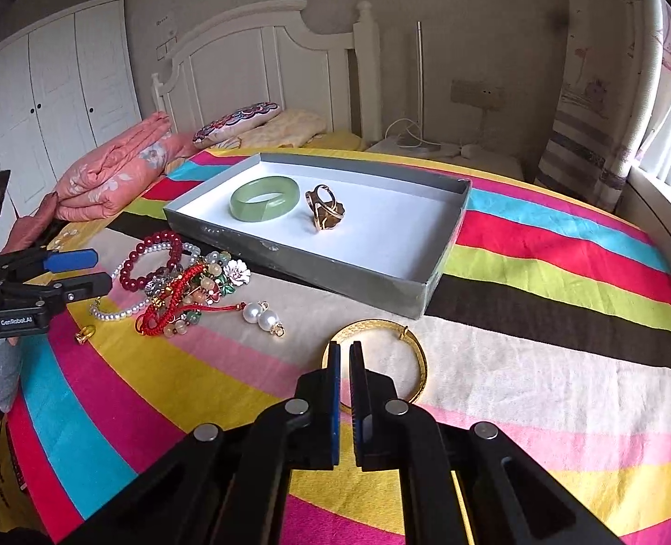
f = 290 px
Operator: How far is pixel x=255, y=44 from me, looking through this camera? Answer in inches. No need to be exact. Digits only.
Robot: 37
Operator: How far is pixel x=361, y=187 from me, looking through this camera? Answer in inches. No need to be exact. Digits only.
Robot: 13
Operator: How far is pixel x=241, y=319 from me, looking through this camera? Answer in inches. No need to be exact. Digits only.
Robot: 7
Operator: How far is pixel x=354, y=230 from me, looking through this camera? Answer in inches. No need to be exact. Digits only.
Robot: 10
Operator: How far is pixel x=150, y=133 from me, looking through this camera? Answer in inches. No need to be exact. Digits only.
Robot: 38
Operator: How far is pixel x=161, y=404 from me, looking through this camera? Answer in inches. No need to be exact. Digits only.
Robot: 6
